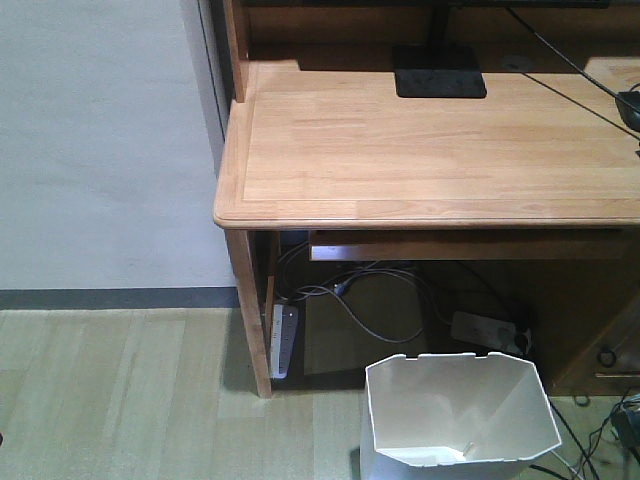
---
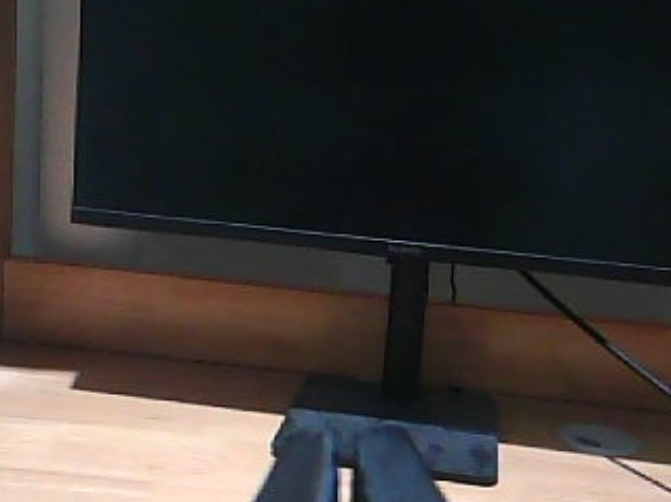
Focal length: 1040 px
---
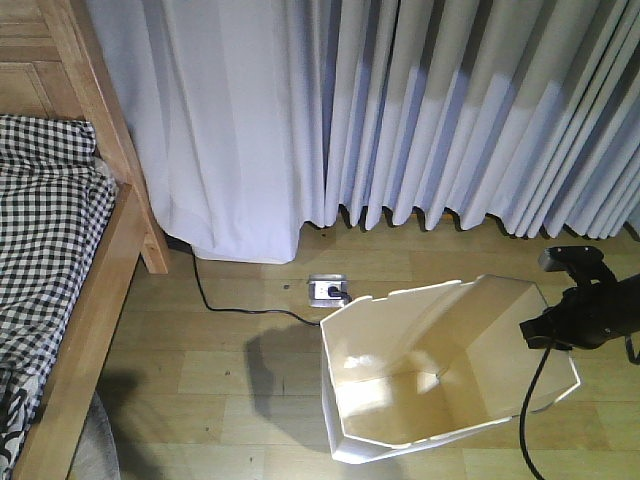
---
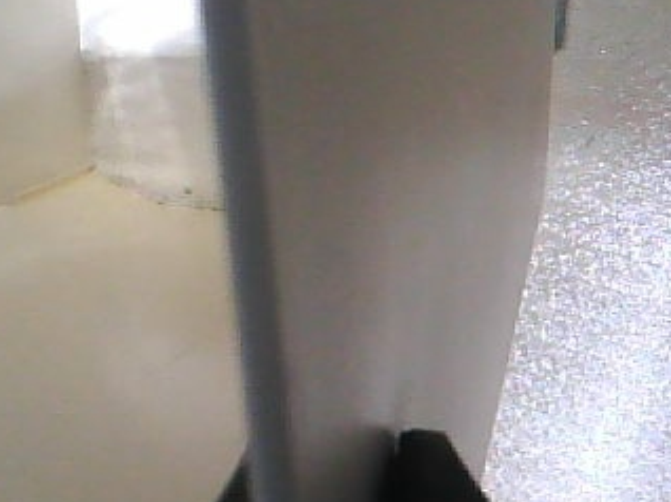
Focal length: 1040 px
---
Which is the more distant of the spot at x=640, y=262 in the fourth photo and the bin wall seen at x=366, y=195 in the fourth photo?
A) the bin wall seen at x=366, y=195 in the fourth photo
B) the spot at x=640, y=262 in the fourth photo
B)

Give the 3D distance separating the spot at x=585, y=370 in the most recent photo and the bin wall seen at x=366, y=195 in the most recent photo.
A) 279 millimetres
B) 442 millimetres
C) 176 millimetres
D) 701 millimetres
D)

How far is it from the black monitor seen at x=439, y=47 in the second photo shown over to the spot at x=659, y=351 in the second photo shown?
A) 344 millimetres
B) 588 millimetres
A)

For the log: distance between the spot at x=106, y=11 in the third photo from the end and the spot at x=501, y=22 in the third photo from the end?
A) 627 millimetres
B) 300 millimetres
B)

